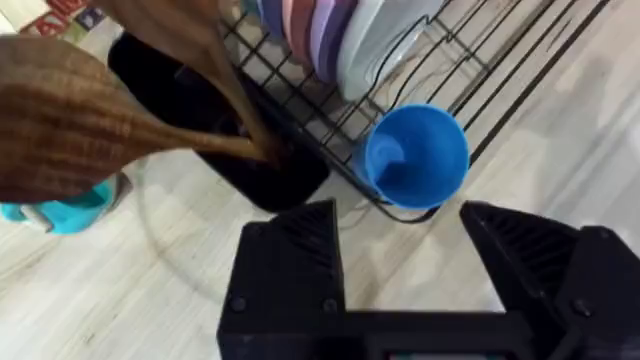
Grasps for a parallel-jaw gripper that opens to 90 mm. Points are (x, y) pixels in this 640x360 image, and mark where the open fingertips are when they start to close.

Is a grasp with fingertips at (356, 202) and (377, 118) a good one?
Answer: Yes

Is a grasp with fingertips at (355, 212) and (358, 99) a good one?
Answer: No

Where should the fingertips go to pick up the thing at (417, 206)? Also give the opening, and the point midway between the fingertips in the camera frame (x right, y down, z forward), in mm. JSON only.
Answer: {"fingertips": [[366, 117], [374, 205]], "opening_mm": 90, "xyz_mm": [55, -23, 372]}

